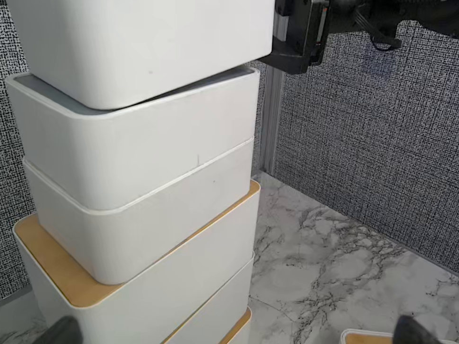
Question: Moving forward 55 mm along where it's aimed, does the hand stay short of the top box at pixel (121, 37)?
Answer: Yes.

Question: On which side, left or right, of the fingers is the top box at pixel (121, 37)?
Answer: Left.

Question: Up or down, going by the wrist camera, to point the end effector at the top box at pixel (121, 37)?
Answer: Up.

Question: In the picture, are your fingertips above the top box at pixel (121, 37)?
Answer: No.

